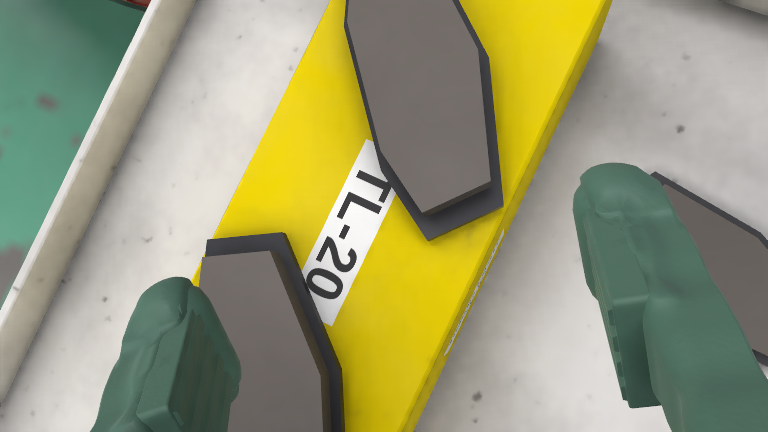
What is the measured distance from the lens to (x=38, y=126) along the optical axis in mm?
1356

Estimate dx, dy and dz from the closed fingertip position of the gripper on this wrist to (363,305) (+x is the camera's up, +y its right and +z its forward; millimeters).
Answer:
(-19, -10, 105)

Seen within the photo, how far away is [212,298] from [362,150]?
79mm

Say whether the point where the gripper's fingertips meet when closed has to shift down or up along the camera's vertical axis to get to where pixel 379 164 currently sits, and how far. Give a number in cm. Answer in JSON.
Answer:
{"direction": "up", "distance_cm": 3.4}

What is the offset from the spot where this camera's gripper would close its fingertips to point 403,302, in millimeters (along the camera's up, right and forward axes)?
(-17, 5, 102)

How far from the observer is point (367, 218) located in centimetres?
24.4

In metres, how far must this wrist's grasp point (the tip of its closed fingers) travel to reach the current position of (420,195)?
0.094

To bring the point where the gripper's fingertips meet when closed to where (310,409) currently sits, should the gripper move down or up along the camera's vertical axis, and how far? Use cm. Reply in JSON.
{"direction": "down", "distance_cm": 5.2}

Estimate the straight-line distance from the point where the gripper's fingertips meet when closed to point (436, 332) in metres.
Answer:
0.104

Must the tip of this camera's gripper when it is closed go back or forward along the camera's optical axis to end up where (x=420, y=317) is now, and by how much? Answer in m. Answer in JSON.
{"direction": "forward", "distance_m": 0.100}

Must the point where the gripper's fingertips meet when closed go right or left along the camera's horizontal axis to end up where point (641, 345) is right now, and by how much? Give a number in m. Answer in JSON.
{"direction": "right", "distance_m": 0.036}

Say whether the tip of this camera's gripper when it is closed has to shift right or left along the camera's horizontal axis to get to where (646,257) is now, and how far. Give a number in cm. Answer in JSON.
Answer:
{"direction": "right", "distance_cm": 3.9}

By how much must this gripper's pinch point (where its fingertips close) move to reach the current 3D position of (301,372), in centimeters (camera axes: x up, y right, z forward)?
(-4.0, -3.1, 8.9)

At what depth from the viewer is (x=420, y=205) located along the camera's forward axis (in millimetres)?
225

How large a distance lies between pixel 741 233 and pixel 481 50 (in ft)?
0.540

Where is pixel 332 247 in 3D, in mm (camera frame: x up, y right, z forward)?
(-12, -20, 245)

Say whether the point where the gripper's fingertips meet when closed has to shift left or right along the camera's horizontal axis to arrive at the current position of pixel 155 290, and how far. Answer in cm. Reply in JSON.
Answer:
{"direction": "left", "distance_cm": 4.8}

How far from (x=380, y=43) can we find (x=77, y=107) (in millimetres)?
1293

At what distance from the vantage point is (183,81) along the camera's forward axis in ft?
1.241

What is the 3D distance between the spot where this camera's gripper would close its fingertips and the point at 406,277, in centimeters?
10.4
